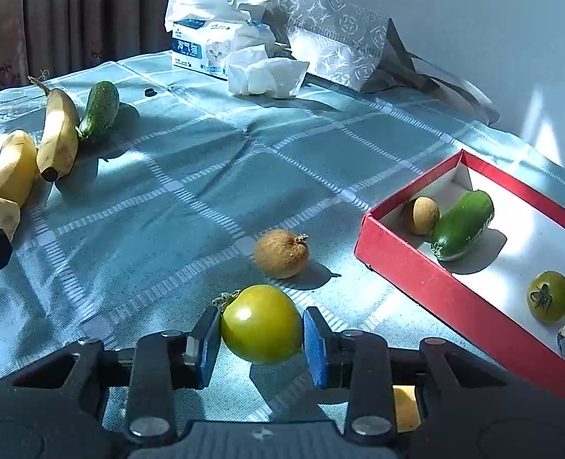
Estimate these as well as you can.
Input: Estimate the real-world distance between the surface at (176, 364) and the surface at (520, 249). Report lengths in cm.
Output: About 29.3cm.
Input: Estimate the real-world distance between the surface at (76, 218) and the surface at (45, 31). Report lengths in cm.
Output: About 81.1cm.
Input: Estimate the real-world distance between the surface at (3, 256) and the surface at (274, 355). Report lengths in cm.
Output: About 10.7cm.
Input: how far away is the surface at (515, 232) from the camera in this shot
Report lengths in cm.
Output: About 29.1cm.
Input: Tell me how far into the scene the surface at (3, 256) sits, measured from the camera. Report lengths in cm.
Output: About 11.1cm.
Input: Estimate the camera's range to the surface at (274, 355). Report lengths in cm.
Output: About 13.0cm.
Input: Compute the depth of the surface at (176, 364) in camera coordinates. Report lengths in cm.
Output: About 8.8cm.
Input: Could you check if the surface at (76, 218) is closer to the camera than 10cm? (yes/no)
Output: No.
